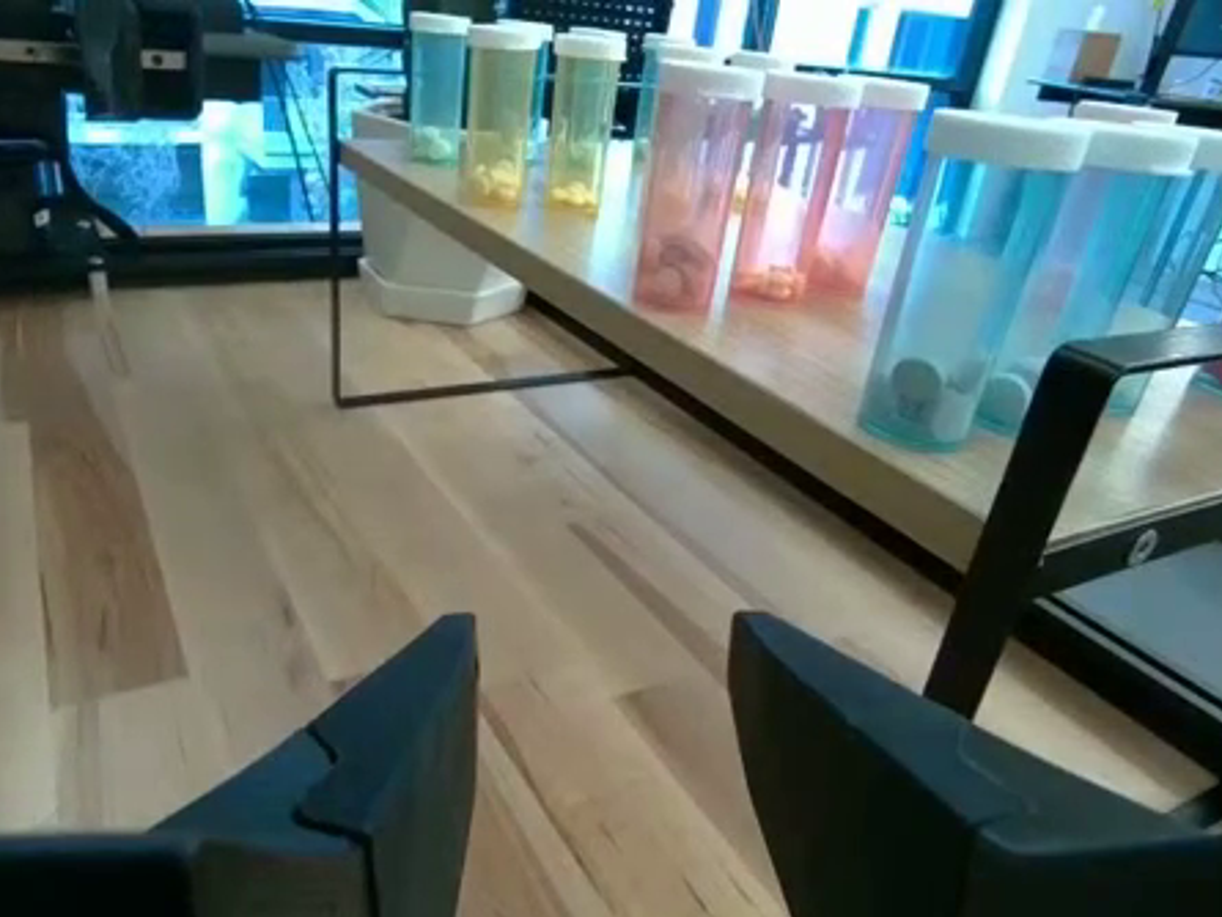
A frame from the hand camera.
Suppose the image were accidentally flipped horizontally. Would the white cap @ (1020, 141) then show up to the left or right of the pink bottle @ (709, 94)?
Left

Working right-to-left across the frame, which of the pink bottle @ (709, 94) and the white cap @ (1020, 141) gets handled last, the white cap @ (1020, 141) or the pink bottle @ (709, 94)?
The pink bottle

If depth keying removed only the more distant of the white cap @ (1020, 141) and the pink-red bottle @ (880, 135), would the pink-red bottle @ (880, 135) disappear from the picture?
Yes

